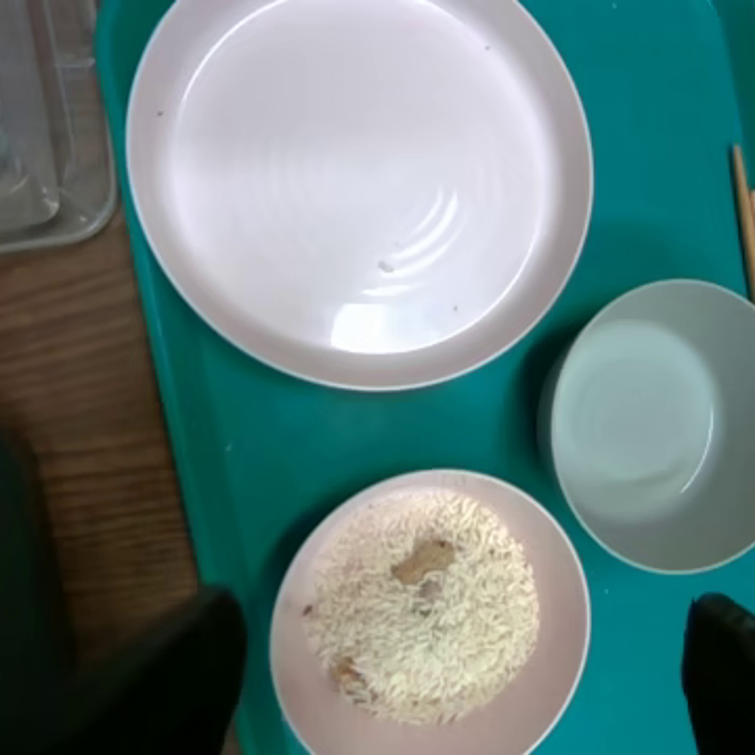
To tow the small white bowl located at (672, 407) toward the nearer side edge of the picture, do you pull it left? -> no
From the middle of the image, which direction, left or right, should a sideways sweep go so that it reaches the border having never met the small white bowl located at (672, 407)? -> left
